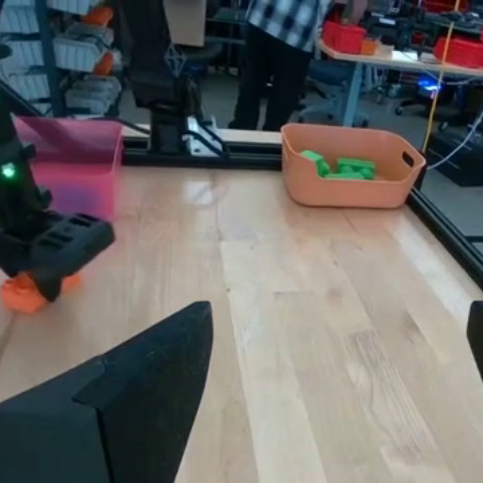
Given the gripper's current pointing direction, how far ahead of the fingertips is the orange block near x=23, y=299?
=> About 23.7 cm.
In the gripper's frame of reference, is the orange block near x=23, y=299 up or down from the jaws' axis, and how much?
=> 12.2 cm down.
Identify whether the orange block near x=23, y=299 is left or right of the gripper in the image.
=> Left.
